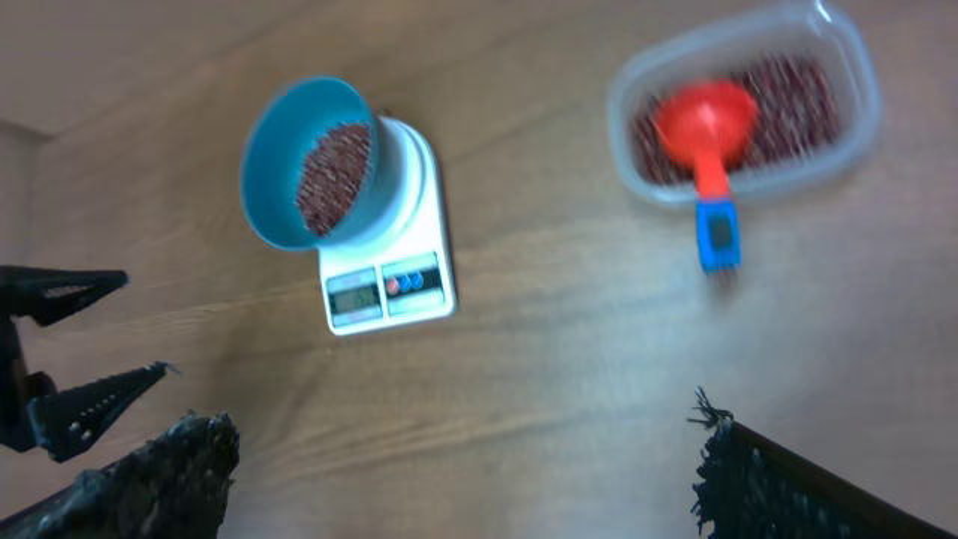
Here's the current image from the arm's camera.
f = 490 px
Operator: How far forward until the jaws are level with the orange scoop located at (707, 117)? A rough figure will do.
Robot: approximately 0.30 metres
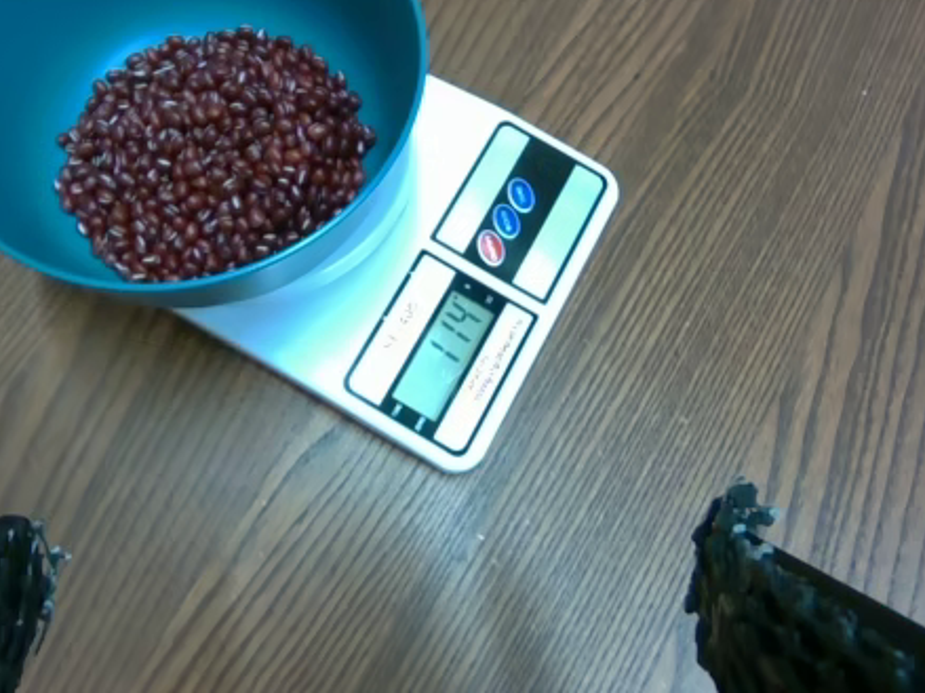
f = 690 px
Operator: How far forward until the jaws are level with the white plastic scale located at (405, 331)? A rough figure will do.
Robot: approximately 0.18 metres
